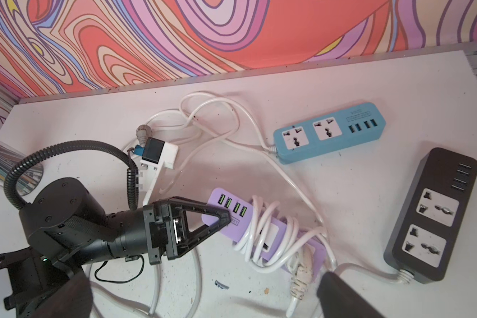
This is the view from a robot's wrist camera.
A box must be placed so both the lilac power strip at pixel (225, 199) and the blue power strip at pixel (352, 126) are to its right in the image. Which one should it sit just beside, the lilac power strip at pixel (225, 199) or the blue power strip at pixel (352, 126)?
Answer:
The lilac power strip
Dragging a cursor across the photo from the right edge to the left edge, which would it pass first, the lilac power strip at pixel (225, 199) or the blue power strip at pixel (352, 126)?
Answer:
The blue power strip
